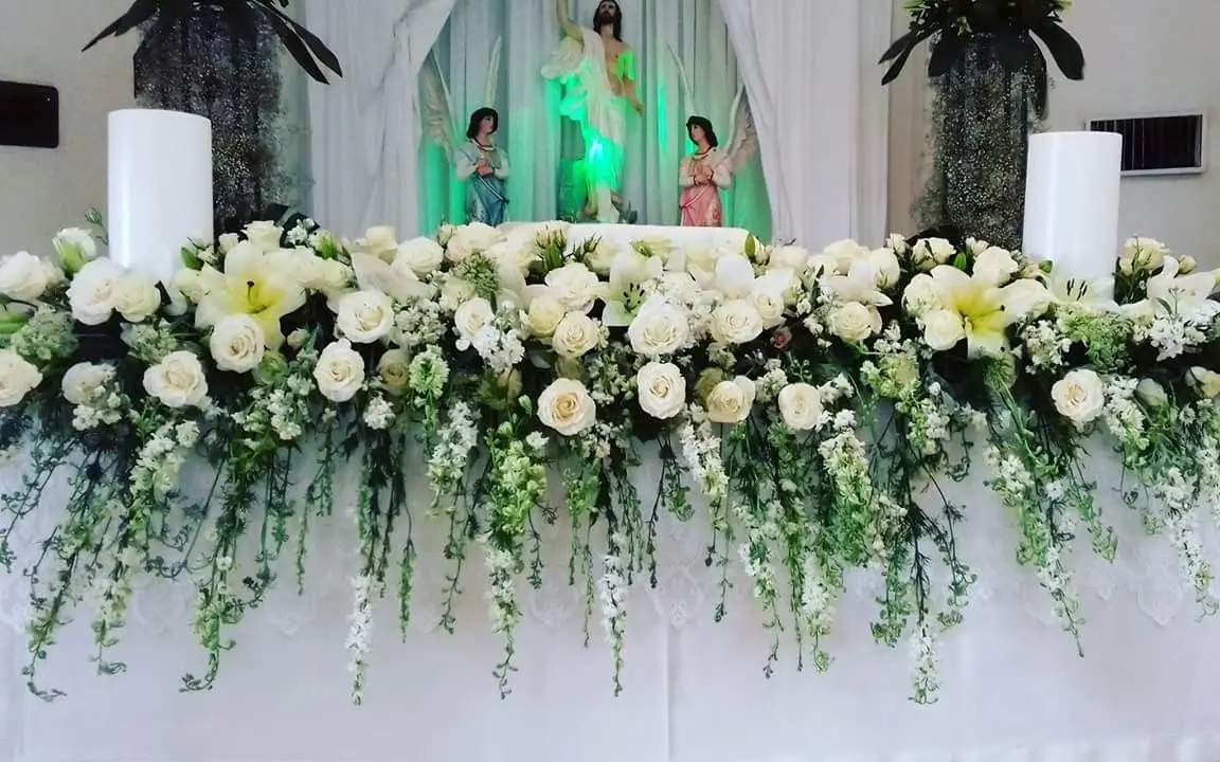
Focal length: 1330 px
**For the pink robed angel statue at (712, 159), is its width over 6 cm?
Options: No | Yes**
Yes

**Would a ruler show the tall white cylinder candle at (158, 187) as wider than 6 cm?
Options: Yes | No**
Yes

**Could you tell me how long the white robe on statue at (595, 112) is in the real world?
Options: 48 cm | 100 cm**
48 cm

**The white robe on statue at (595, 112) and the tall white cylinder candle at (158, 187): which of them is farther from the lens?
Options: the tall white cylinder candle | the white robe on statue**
the white robe on statue

